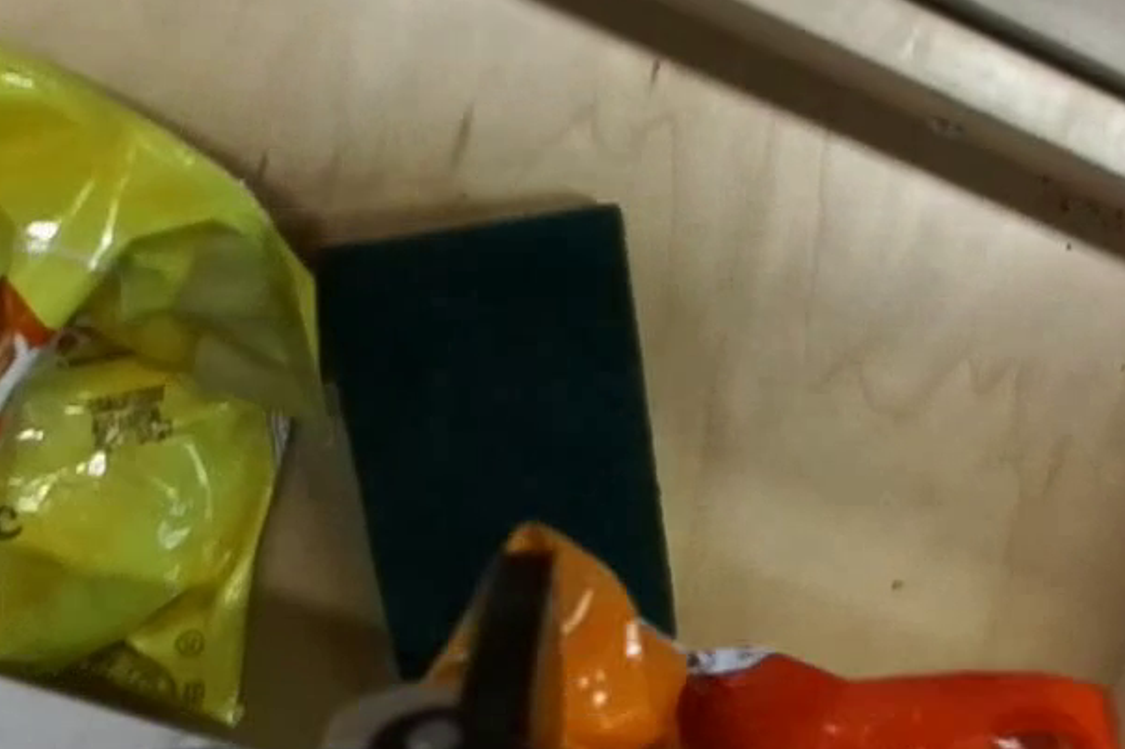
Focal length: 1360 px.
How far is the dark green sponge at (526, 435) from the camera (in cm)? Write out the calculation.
Physical size ≈ 6.8 cm
Edge pixels: (353, 464), (647, 416)
Apparent size = √((647 − 353)² + (464 − 416)²) = 298 px
Depth = focal length × physical size ÷ apparent size = 1360 × 6.8 ÷ 298 = 31.0 cm
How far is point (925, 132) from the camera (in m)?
0.325
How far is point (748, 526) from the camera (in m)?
0.348
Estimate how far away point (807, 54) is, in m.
0.249
